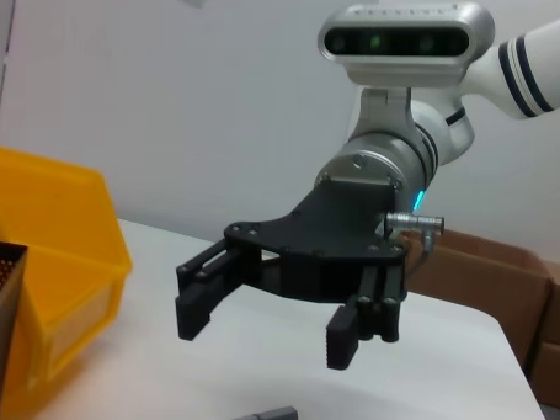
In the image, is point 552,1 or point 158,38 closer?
point 158,38

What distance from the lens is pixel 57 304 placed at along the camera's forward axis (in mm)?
505

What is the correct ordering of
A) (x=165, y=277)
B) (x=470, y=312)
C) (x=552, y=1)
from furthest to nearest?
(x=552, y=1)
(x=470, y=312)
(x=165, y=277)

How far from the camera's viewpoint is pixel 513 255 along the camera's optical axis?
282.2 centimetres

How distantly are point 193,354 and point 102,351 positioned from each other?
0.067 meters

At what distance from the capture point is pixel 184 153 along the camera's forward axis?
2.848 feet

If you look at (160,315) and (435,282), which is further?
(435,282)

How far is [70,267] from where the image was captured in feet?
1.658

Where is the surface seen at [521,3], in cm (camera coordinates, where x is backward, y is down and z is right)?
(-243.7, -66.5, 77.2)

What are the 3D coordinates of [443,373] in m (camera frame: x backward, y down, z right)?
(-0.619, 0.133, 0.132)

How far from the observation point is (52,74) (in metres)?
0.863

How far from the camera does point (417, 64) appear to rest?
394 mm

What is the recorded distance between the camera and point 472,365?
2.135ft

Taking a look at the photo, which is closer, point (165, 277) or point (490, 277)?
point (165, 277)

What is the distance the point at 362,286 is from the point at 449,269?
7.533ft

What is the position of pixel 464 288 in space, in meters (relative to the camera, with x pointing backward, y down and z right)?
(-2.581, 0.266, 0.624)

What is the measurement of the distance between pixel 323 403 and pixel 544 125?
2472 millimetres

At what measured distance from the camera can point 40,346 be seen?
1.275 feet

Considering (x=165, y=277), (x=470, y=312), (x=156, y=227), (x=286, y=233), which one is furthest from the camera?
(x=156, y=227)

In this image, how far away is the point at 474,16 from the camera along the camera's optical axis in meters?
0.376

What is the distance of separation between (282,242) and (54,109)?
0.579 meters

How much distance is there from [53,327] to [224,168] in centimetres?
48.5

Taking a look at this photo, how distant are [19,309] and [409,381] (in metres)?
0.326
